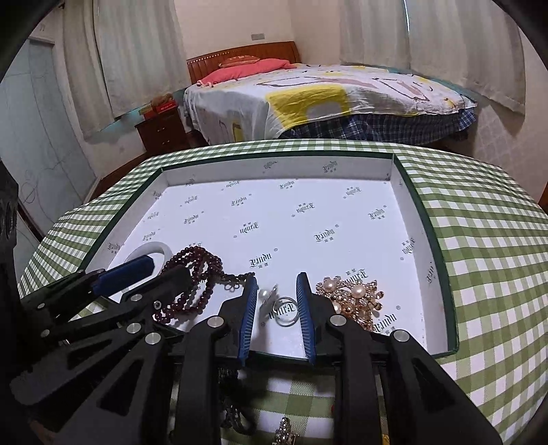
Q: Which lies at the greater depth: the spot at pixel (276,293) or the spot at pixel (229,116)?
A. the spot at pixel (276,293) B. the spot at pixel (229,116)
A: B
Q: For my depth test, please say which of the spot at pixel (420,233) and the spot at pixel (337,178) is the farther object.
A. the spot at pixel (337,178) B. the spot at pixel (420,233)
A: A
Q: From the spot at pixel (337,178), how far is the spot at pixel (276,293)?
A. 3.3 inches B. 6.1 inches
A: B
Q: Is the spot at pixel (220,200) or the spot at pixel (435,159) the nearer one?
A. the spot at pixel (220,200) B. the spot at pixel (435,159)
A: A
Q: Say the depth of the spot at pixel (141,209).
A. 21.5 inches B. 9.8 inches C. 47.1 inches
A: B
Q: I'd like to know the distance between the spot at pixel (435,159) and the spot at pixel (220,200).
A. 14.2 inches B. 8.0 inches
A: A
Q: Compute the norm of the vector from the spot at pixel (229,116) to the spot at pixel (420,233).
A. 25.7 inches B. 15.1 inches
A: A
